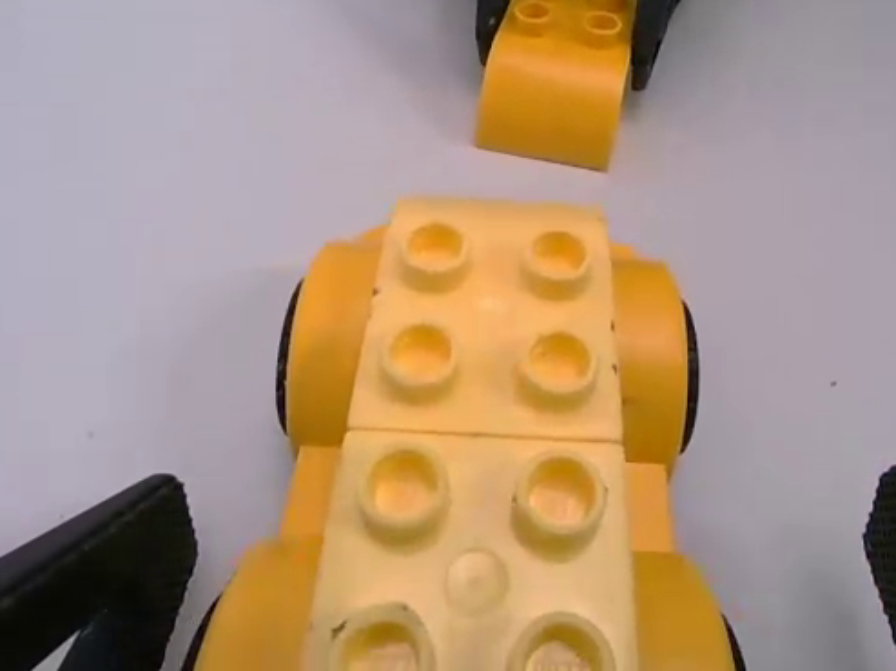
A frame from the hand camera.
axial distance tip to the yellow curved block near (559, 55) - 9.6 cm
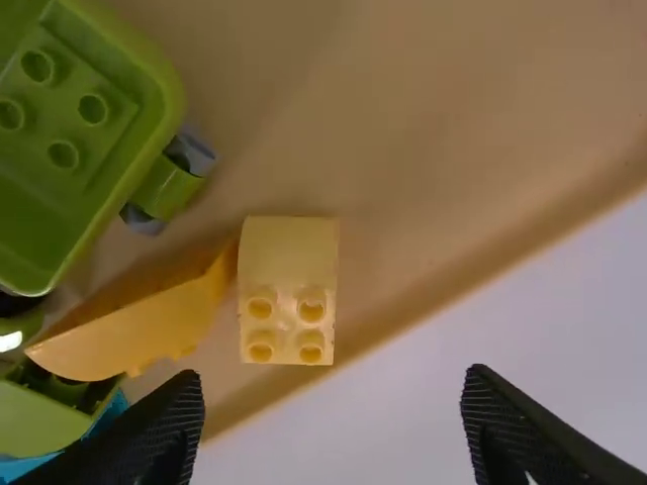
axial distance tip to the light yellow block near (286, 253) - 4.3 cm
